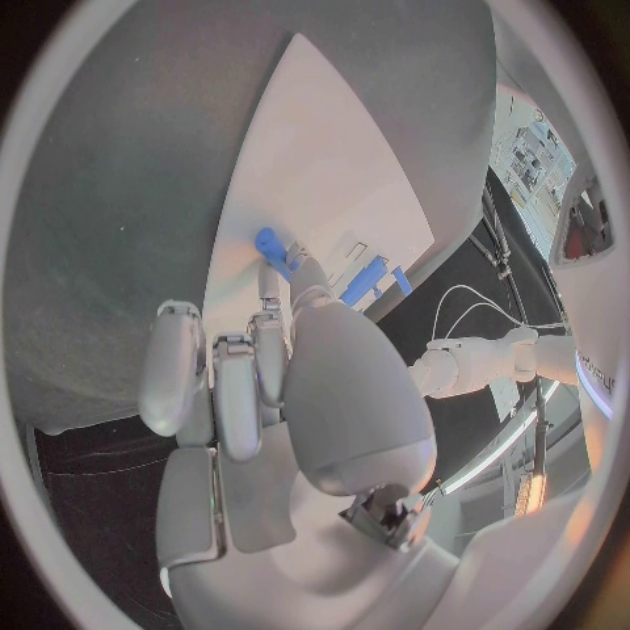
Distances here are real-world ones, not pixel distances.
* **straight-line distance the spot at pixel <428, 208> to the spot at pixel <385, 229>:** 81 millimetres
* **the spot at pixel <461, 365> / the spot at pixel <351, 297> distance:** 311 millimetres
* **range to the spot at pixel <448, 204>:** 204 millimetres
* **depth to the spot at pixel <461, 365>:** 293 millimetres
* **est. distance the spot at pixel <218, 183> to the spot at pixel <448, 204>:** 303 millimetres
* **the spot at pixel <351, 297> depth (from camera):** 202 millimetres
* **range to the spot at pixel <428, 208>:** 184 millimetres
